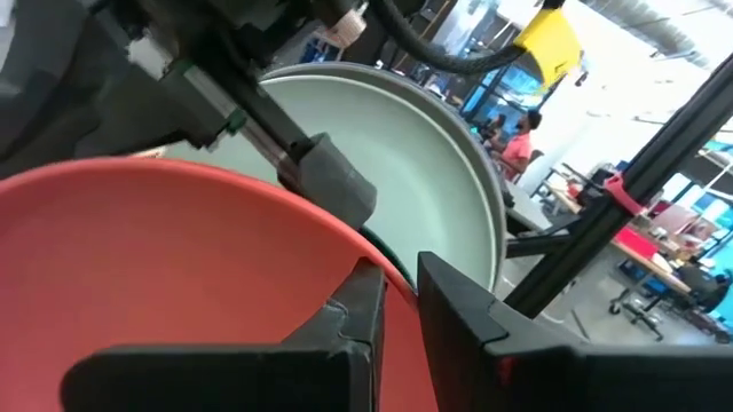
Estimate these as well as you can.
[INFO] the spot at pixel column 176, row 387/the spot at pixel column 182, row 123 farther from lens: spot at pixel column 182, row 123
[INFO] nearest to cam (the spot at pixel column 550, row 245|the spot at pixel column 165, row 21): spot at pixel column 165, row 21
[INFO] the spot at pixel column 542, row 280 depth (from camera) (cm): 47
[INFO] the spot at pixel column 361, row 81 distance to camera (cm): 23
